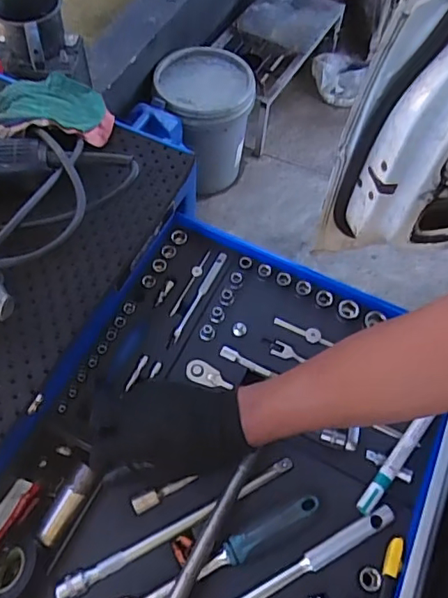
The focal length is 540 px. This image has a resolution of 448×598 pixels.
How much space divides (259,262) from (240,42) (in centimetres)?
128.6

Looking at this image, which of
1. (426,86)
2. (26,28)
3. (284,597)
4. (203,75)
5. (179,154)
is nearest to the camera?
(284,597)

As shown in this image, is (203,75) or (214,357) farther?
(203,75)

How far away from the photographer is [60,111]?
0.637 meters

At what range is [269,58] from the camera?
68.56 inches

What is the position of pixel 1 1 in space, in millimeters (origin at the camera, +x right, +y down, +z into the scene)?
(-454, -605, 1052)

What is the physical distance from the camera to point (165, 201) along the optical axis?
61.8 cm

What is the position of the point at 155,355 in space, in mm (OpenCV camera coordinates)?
(-78, 63, 613)

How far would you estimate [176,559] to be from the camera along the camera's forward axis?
52.9cm

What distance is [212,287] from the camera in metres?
0.651

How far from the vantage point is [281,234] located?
1.822 meters

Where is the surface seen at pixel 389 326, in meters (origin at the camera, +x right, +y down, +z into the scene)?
(0.136, 0.022, 0.449)

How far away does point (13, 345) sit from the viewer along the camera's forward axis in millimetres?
531

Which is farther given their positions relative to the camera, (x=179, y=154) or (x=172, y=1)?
(x=172, y=1)

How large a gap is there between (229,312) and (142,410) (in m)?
0.169

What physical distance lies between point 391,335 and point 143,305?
31.0 cm

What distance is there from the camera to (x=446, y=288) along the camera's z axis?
5.615 ft

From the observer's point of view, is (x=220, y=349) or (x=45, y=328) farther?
(x=220, y=349)

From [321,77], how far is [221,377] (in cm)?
171.7

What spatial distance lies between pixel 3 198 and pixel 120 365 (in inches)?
9.00

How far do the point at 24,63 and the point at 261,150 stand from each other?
968 mm

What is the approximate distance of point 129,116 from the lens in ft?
4.852

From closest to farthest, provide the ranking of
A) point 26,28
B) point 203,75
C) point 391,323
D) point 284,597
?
point 391,323
point 284,597
point 26,28
point 203,75
